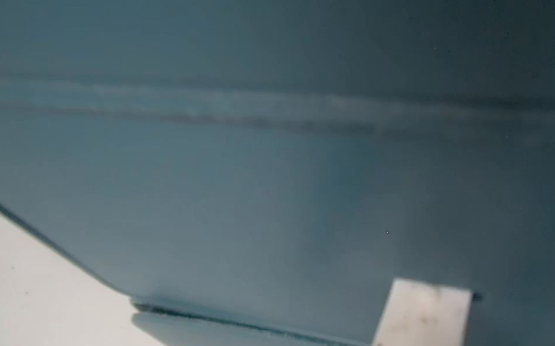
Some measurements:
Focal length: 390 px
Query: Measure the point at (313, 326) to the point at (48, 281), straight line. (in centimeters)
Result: 20.2 cm
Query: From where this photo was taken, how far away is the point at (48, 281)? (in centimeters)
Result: 24.5 cm
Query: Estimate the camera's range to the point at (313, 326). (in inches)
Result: 3.6 in
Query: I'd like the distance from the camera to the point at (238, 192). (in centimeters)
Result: 6.0 cm
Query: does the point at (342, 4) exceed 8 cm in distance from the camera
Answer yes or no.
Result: no
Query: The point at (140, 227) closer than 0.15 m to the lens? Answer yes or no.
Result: yes
